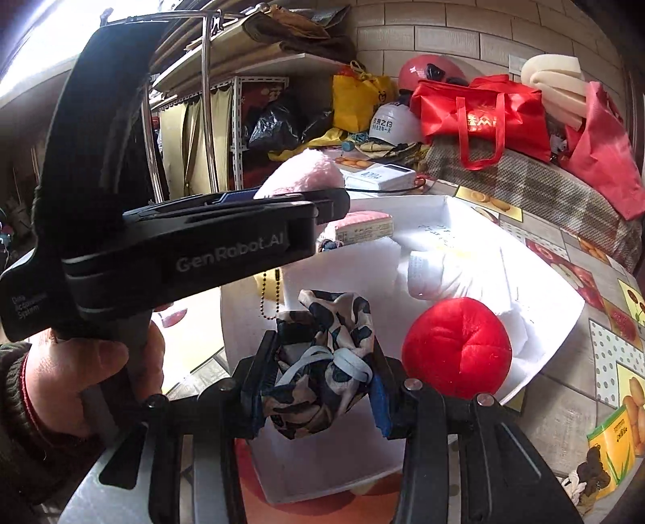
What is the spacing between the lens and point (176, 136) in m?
1.17

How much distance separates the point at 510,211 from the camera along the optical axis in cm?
39.4

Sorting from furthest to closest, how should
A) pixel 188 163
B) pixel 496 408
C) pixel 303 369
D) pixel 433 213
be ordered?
1. pixel 188 163
2. pixel 433 213
3. pixel 303 369
4. pixel 496 408

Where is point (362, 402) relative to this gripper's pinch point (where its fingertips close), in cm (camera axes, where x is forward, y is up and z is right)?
(0.5, -4.1, 2.4)

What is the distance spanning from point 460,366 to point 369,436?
0.06m

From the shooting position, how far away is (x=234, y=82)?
0.75m

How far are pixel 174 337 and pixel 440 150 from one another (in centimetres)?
72.7

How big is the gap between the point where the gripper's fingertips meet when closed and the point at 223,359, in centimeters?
8.1

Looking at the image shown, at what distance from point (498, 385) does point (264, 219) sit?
13.8 centimetres

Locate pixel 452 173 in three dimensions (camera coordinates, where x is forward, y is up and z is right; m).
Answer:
(0.586, 0.278, 0.370)

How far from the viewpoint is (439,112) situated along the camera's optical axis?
0.50m

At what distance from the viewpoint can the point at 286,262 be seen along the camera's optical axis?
0.259 feet

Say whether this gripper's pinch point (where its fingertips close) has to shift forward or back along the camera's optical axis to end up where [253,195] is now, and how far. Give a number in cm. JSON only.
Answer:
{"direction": "forward", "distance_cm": 2.8}

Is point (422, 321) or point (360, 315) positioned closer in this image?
point (360, 315)

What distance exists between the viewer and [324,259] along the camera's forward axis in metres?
0.16

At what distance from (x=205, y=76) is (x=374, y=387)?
0.95 meters

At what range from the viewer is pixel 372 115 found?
2.465 feet

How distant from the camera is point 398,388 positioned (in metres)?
0.07

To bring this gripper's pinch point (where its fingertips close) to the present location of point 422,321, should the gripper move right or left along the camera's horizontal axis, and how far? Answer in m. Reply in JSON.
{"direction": "right", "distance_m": 0.055}

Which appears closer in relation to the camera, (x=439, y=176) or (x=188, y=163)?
(x=439, y=176)

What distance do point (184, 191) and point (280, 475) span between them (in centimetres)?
160.3

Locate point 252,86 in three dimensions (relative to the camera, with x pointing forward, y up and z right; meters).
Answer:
(0.824, 0.805, -0.289)

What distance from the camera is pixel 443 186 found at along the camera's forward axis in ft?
1.57

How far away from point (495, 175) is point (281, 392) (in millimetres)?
702

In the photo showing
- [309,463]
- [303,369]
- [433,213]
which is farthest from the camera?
[433,213]

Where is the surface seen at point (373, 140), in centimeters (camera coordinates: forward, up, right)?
(76.2, 45.9, 18.7)

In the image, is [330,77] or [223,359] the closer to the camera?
[223,359]
